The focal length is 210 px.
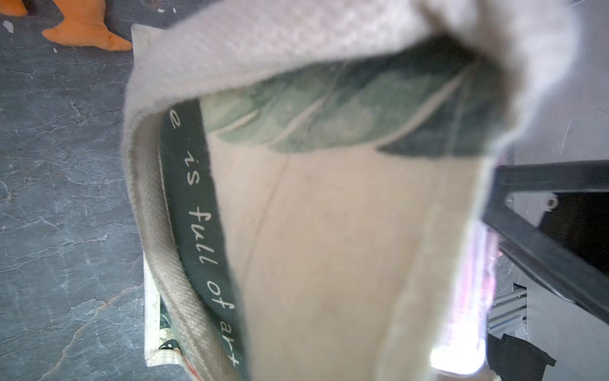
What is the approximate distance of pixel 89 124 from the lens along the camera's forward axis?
0.221 metres

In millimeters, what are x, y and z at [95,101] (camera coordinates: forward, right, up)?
(223, -219, 81)

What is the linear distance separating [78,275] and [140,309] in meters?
0.069

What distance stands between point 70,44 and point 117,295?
0.244m

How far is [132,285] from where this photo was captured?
235 mm

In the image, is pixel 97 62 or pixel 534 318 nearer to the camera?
pixel 97 62

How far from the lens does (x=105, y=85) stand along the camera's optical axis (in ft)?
0.742

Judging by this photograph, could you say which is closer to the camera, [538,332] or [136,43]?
[136,43]

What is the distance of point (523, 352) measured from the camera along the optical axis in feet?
1.204

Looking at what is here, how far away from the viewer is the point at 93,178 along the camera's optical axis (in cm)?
22.2

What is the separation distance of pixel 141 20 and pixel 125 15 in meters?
0.014

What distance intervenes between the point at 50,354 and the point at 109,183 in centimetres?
16.3

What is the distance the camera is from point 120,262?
231 mm

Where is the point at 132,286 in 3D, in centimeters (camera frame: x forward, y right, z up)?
(23.5, -19.0, -10.7)

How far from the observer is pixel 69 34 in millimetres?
203

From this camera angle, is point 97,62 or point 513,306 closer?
point 97,62

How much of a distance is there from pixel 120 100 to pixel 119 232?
0.443 ft

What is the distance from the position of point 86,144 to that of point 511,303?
3.065 ft

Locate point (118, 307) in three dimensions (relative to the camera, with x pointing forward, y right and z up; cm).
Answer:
(23.0, -20.1, -12.6)

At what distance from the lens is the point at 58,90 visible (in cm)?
21.1

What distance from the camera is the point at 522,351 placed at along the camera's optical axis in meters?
0.369
